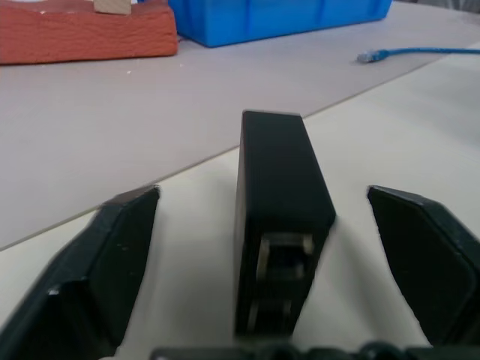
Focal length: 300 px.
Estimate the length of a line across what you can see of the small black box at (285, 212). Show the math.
Actual span ≈ 6.7 cm
Endpoints: (282, 337), (289, 114)
Span in the image = sqrt((289 - 282)^2 + (337 - 114)^2) = 223 px
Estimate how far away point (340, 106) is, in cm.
22.2
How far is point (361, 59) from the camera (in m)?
0.30
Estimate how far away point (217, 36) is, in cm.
32.3
